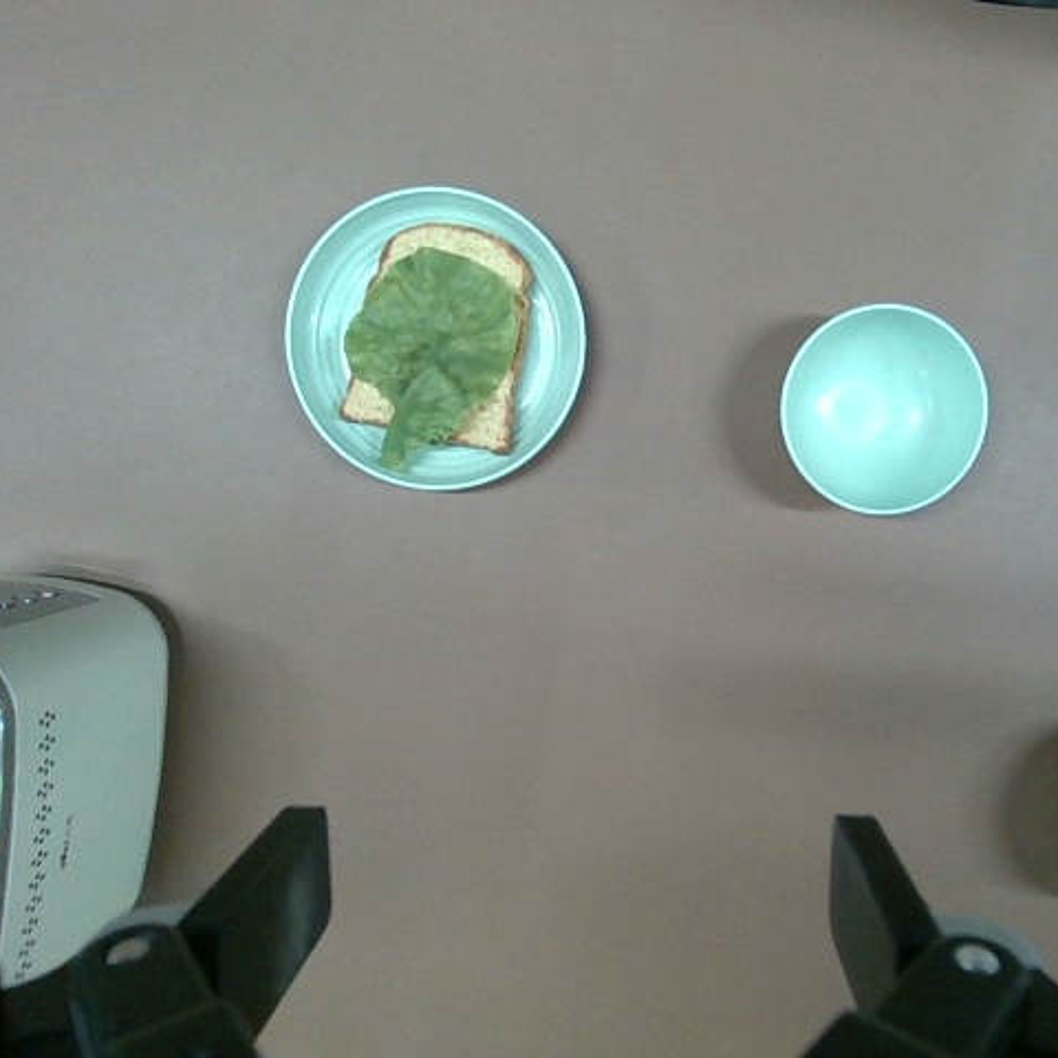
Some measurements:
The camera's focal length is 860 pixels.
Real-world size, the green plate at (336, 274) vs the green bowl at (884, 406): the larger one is the green plate.
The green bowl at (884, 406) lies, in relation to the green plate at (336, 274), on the right side of it in the image.
